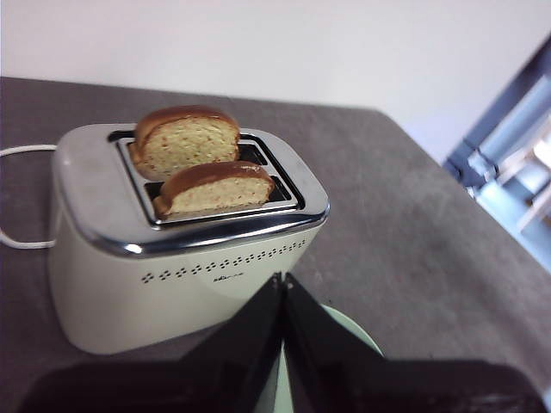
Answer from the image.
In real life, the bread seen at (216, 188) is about 9.8 cm long.
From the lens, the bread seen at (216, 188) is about 32.2 cm away.
